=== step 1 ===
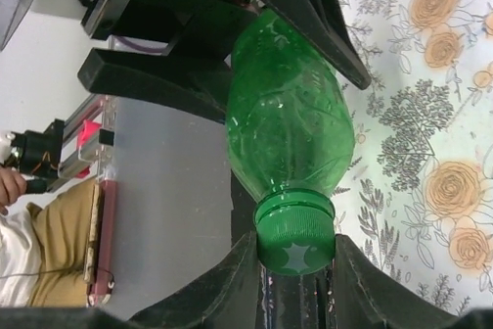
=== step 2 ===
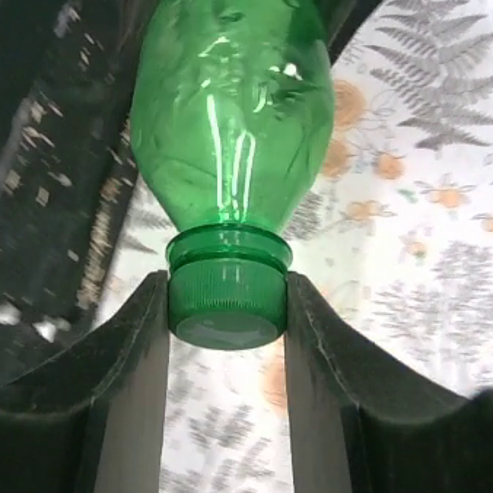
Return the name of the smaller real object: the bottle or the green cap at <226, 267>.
The green cap

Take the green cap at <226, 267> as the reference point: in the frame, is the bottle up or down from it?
Up

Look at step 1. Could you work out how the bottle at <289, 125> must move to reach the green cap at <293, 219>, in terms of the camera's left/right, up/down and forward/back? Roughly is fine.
0 centimeters to the right, 4 centimeters down and 2 centimeters back

